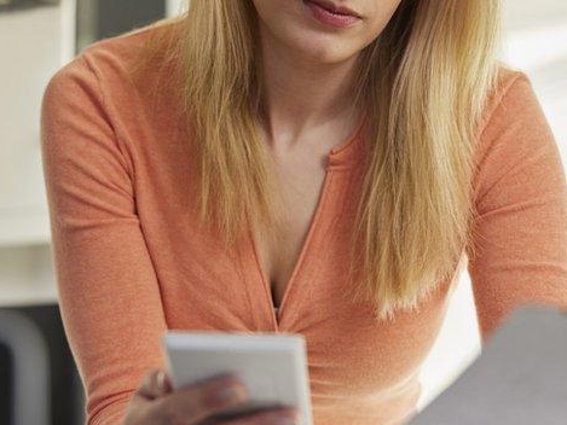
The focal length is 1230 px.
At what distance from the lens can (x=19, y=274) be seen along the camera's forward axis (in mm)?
3431

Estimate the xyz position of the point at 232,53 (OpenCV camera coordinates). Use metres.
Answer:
(-0.05, -0.17, 1.28)

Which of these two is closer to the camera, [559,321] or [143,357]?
[559,321]

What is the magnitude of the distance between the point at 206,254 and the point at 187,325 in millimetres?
73

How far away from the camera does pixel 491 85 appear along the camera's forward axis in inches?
50.1

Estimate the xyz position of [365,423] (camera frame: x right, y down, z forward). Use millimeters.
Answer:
(85, 219, 1295)

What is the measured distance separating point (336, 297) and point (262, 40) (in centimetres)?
29

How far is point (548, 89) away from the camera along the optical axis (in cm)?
383

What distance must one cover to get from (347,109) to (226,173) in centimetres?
19

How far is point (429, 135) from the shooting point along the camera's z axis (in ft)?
4.04

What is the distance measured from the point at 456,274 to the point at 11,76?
6.54ft

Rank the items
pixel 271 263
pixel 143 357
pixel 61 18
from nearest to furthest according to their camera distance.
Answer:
pixel 143 357 < pixel 271 263 < pixel 61 18

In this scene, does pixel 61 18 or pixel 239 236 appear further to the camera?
pixel 61 18

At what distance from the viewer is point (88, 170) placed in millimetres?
1156

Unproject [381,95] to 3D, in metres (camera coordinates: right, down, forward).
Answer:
(0.10, -0.12, 1.31)

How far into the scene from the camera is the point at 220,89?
1.25 m

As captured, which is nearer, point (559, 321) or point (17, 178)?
point (559, 321)

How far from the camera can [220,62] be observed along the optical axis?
4.13 feet

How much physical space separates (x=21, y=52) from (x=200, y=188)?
1919mm

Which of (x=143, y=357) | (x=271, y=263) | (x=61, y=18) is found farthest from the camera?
(x=61, y=18)

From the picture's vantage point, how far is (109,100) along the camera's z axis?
1207 millimetres

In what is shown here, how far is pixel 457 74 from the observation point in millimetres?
1284

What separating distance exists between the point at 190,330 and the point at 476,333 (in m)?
2.60
